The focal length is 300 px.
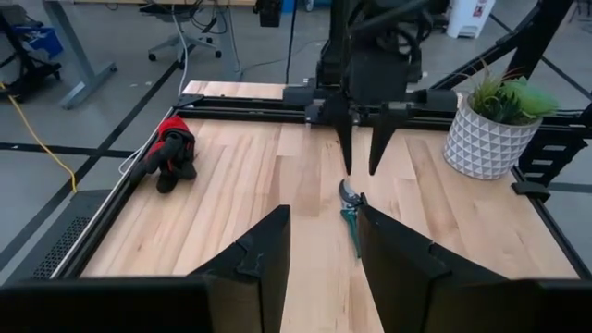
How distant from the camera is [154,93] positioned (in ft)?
8.15

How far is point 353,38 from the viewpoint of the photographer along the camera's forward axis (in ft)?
0.95

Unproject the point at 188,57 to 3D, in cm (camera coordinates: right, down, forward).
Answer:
(-104.2, -105.3, 281.8)

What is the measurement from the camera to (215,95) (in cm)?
78.0

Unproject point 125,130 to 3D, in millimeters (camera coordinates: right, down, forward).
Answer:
(-1226, -271, 2108)

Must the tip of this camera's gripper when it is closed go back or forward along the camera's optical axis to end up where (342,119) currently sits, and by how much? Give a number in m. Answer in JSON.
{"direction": "forward", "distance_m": 0.212}

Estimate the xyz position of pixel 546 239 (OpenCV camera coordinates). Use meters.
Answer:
(0.402, 0.114, 0.481)

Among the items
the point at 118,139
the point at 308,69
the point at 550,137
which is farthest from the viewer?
the point at 308,69

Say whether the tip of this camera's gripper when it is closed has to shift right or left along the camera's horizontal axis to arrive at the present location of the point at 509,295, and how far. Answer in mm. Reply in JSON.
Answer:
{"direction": "right", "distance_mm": 18}

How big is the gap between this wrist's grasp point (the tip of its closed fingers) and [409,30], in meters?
0.23

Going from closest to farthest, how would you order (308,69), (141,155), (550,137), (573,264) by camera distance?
(573,264) < (141,155) < (550,137) < (308,69)

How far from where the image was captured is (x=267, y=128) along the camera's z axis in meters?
0.69

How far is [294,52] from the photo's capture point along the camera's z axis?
3102mm

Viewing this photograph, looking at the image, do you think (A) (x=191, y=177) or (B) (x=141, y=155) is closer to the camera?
(A) (x=191, y=177)

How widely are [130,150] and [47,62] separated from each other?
1512mm

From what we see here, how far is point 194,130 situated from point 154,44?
312.2 cm

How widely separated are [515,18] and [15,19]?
5.19 m

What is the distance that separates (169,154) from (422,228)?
1.495 feet

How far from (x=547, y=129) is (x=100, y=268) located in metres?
0.91

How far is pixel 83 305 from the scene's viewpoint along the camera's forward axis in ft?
0.12

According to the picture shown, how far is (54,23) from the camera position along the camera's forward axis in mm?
2174

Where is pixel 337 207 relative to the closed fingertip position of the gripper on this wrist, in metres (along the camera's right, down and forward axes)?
(0.057, 0.048, 0.414)

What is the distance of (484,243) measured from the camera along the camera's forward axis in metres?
0.47

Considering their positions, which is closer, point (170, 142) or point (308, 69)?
point (170, 142)

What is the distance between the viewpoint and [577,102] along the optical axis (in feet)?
8.01

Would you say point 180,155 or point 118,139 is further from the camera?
point 118,139

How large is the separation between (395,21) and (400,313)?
10.03 inches
